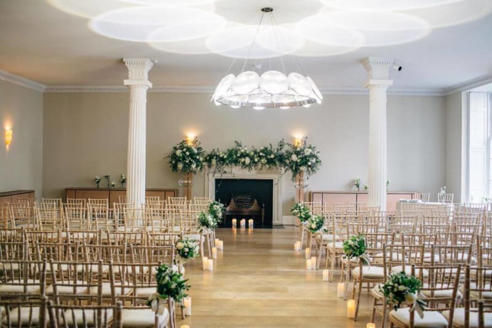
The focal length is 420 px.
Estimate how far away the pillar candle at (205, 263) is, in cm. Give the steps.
Edges: (205, 256), (205, 270)
Real size ~ 24.7 cm
Size in pixels = 270 - 256 = 14 px
Distance from the camera = focal length * real size / size in pixels = 420 * 24.7 / 14 = 741.0 cm
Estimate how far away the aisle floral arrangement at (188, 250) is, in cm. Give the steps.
Edges: (175, 248), (199, 248)
Real size ~ 29.7 cm
Size in pixels = 199 - 175 = 24 px
Distance from the camera = focal length * real size / size in pixels = 420 * 29.7 / 24 = 519.8 cm
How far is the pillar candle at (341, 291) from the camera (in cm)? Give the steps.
Edges: (341, 282), (340, 298)
Real size ~ 22.7 cm
Size in pixels = sqrt((341 - 340)**2 + (298 - 282)**2) = 16 px
Distance from the camera = focal length * real size / size in pixels = 420 * 22.7 / 16 = 595.9 cm
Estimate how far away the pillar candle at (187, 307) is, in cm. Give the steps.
Edges: (187, 296), (187, 316)
Real size ~ 24.1 cm
Size in pixels = 316 - 296 = 20 px
Distance from the camera = focal length * real size / size in pixels = 420 * 24.1 / 20 = 506.1 cm
